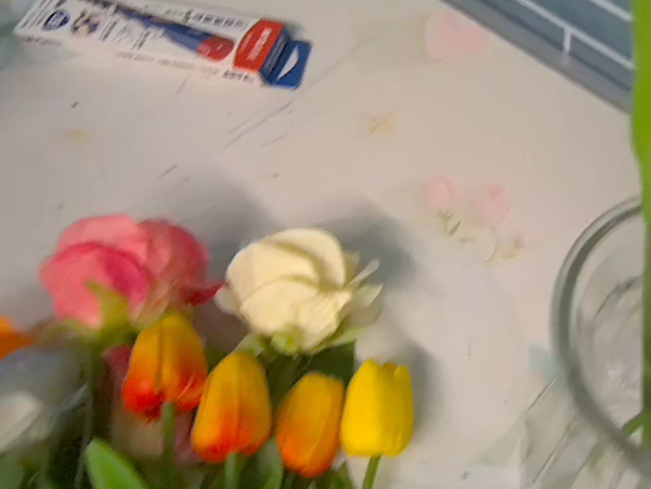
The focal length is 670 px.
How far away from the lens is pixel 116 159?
1.712 ft

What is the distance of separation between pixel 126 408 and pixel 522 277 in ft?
0.70

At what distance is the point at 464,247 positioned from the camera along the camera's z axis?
0.43 m

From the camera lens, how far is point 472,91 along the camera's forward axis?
0.49m

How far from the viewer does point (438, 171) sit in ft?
1.53

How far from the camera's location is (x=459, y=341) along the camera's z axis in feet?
1.33

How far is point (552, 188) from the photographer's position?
0.44 m

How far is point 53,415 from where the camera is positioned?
34.7 centimetres

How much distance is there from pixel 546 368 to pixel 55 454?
0.23m

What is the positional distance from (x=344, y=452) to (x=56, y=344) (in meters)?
0.14

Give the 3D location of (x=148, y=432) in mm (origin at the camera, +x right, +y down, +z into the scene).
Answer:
(-69, 74, 354)

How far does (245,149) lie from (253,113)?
0.03 meters

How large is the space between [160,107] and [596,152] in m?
0.31

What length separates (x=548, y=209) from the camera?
43.3 cm

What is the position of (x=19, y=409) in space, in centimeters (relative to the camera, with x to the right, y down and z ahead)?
(-11.4, 5.9, 34.7)

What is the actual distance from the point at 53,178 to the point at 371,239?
0.697 ft

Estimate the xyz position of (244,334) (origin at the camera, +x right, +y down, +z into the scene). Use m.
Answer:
(-0.037, 0.044, 0.418)

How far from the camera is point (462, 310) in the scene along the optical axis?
0.41 metres
